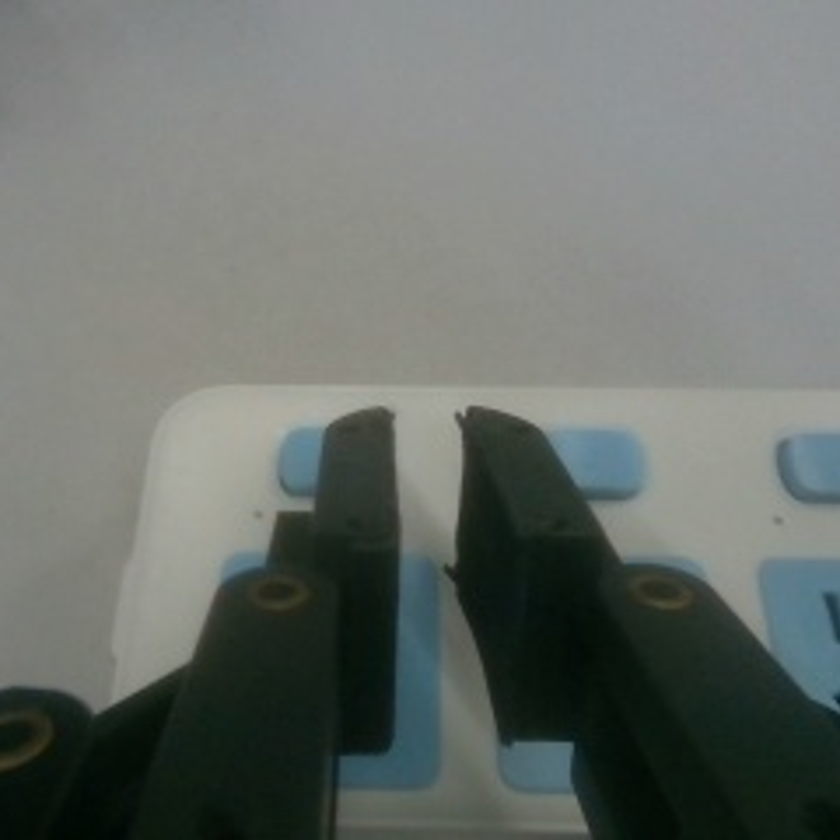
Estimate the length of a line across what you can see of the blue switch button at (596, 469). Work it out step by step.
Actual size ≈ 1.2 cm
Edges: (596, 428), (596, 498)
Apparent size = 498 − 428 = 70 px
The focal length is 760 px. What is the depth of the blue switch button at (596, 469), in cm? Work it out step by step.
Distance = focal length × actual size / apparent size = 760 × 1.2 / 70 = 13.0 cm
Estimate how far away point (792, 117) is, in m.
0.202
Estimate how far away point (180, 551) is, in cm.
12.4
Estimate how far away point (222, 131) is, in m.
0.204
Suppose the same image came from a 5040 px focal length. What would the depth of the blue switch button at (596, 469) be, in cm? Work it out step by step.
Distance = focal length × actual size / apparent size = 5040 × 1.2 / 70 = 86.4 cm
